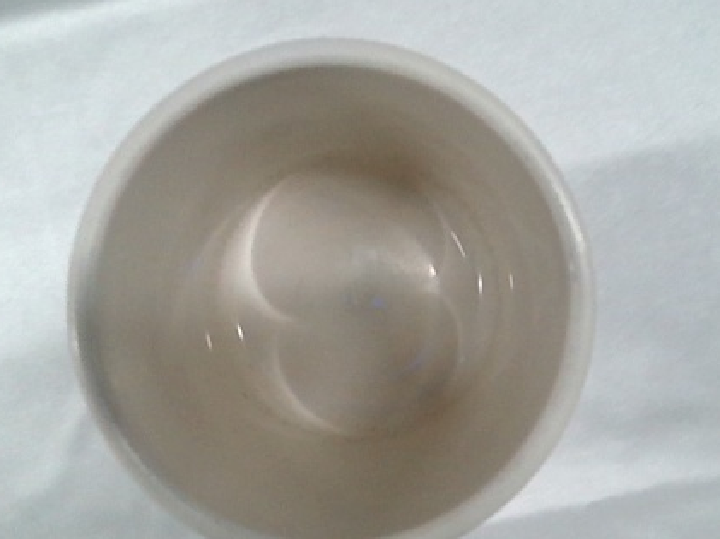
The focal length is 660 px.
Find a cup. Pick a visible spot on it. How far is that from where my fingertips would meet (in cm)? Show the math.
Where the fingertips would meet: at (348, 538), depth ≈ 16.4 cm
Cup: at (332, 290), depth ≈ 18.9 cm
Ahead = object depth − fingertip depth = 18.9 − 16.4 = 2.5 cm
Right of the fingertips ≈ -0.6 cm
Down from the fingertips ≈ -6.2 cm
Total distance = √(ahead² + right² + down²) = √(2.5² + (-0.6)² + (-6.2)²) = 6.7 cm
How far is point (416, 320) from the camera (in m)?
0.191
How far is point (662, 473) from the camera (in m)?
0.324
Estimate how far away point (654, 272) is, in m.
0.317
